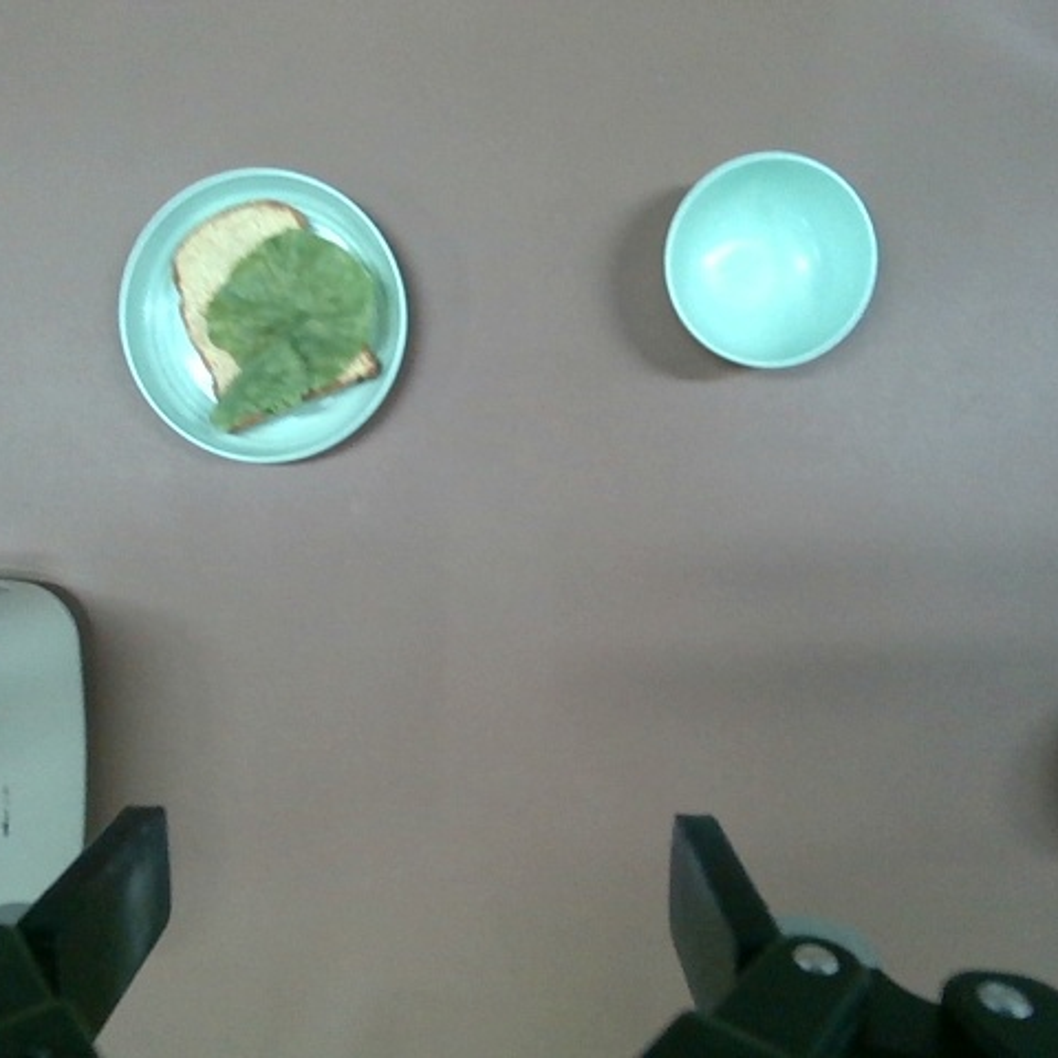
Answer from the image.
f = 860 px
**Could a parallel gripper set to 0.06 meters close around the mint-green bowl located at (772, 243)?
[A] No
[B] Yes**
A

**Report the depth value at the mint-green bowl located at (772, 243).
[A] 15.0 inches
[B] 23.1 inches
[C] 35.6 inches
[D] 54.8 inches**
B

